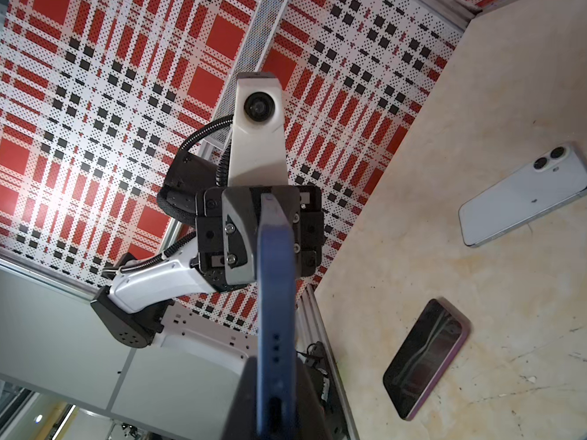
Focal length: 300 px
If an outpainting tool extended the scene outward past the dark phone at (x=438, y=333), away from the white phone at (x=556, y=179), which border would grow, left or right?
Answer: Left.
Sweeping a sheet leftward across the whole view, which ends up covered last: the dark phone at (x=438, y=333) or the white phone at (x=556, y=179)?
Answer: The dark phone.
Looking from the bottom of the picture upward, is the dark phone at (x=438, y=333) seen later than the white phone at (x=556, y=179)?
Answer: No.
